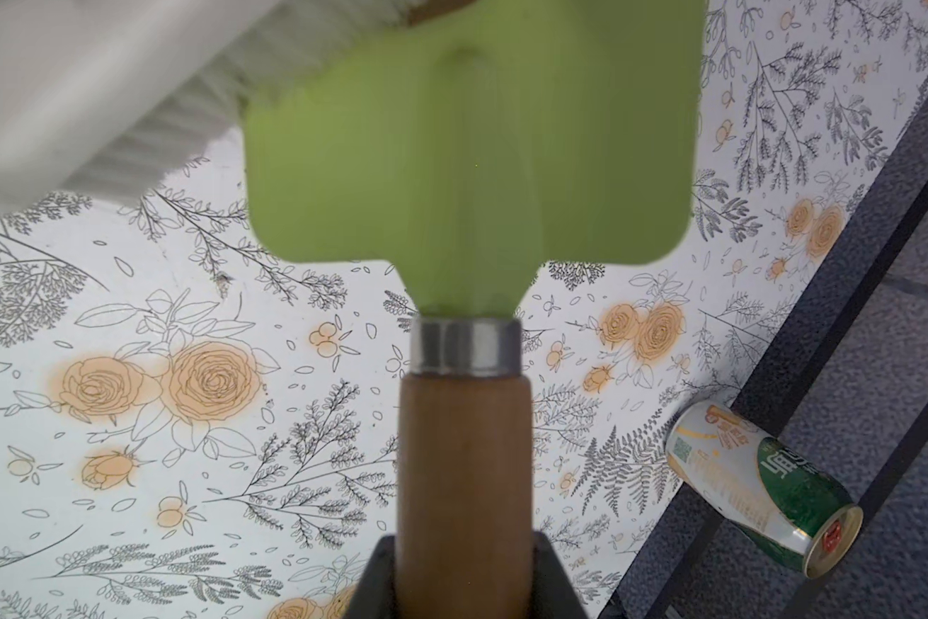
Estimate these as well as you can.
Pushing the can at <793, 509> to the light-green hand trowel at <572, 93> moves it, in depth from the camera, closer
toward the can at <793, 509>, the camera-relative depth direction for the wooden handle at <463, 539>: farther
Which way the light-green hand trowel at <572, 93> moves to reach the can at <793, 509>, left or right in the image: right.
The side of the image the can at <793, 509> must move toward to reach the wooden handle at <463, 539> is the left.
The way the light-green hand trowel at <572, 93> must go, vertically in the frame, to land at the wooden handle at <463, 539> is down.
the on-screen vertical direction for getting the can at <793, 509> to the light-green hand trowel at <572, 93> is up
